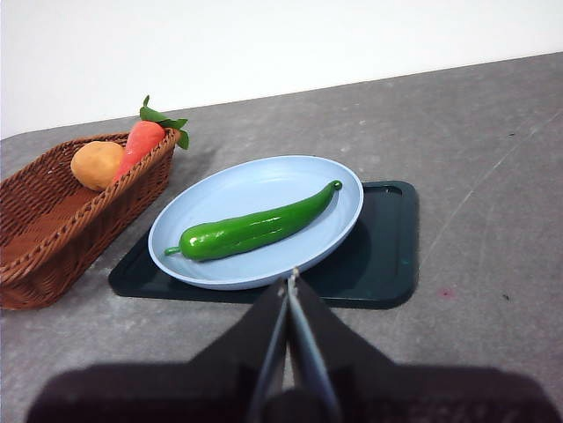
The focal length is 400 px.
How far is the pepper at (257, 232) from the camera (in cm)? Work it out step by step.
Physical size ≈ 3.0 cm
Opposite edges: (252, 213), (262, 246)
Apparent size = sqrt((262 - 252)^2 + (246 - 213)^2) = 34 px
Distance = focal length * physical size / apparent size = 400 * 3.0 / 34 = 35.3 cm
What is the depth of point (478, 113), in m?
0.50
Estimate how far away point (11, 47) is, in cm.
80.6
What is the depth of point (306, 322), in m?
0.10
